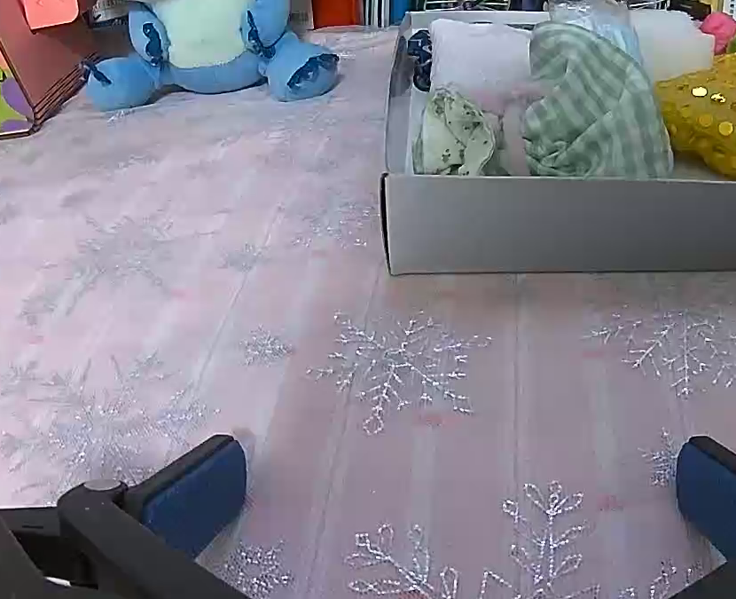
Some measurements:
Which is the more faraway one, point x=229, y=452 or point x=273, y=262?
Point x=273, y=262.
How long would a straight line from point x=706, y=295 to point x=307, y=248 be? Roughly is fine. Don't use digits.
One hundred thirty-five millimetres.
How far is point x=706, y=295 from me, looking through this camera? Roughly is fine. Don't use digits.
One hundred ninety-two millimetres.
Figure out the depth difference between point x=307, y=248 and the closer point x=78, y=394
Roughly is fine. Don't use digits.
Forty-six millimetres.
